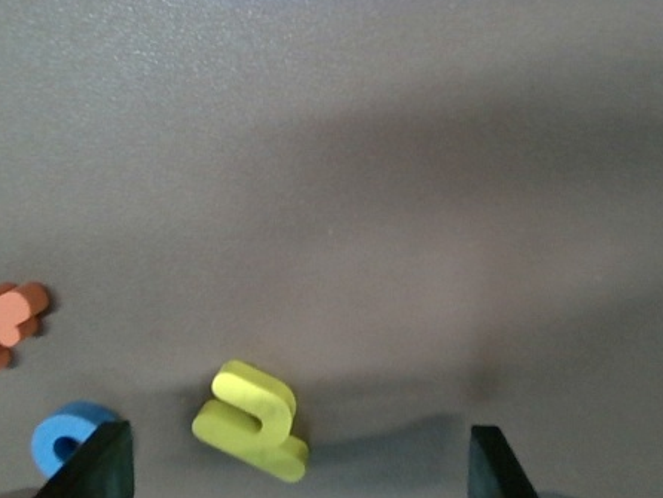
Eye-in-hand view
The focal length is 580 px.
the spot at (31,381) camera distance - 0.173 m
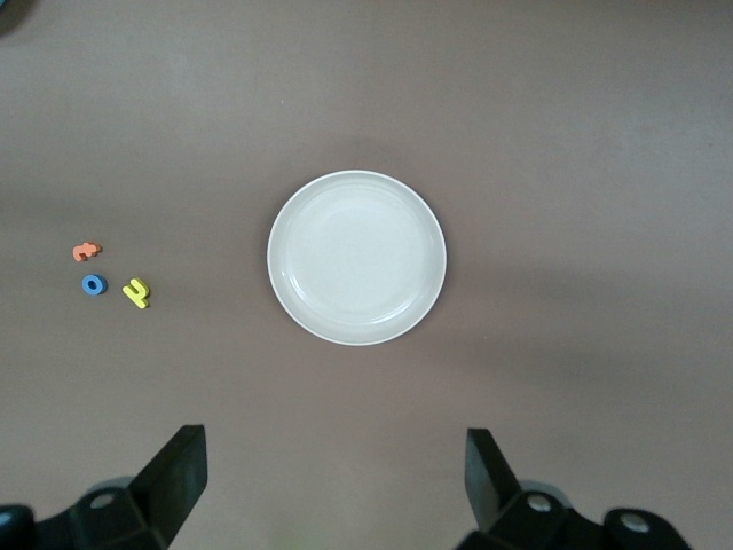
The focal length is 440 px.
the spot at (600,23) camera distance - 0.444 m
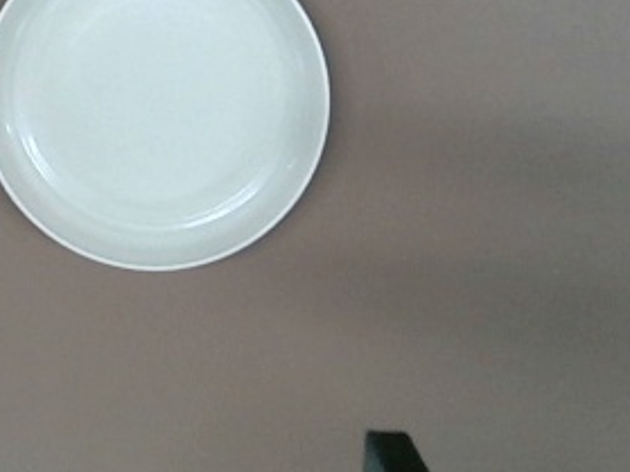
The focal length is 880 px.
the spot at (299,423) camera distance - 0.590 m
